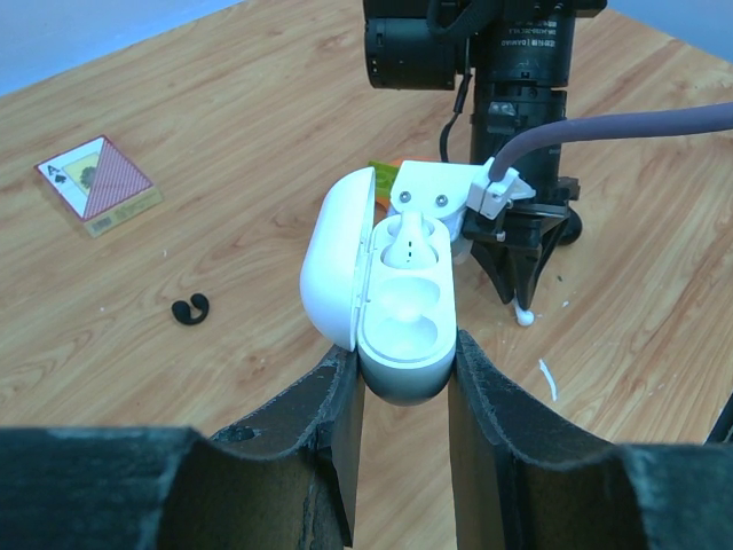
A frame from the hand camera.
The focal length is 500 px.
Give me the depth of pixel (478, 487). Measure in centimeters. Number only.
8.5

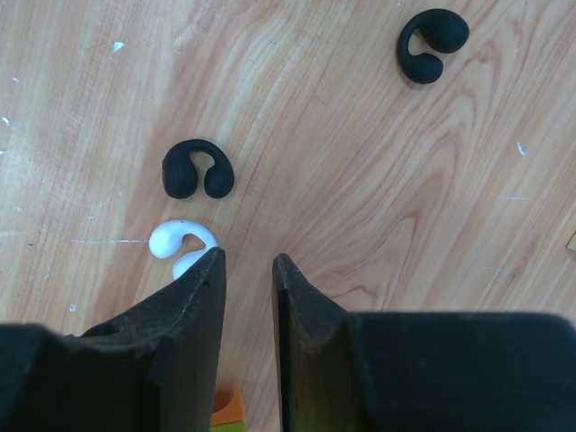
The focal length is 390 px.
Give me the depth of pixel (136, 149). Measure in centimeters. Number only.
14.3

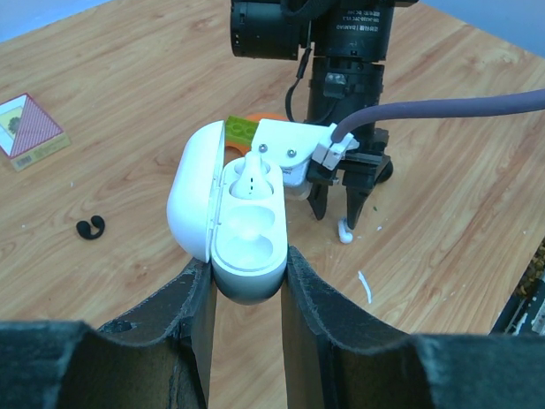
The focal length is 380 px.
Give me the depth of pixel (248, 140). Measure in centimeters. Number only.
42.2

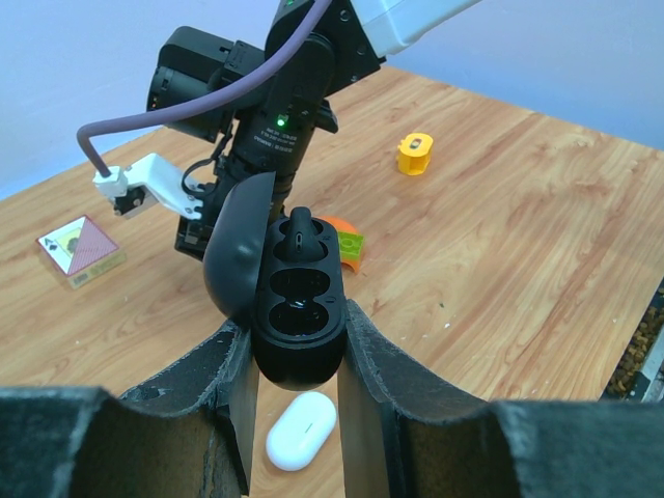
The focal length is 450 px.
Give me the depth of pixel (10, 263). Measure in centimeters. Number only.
50.5

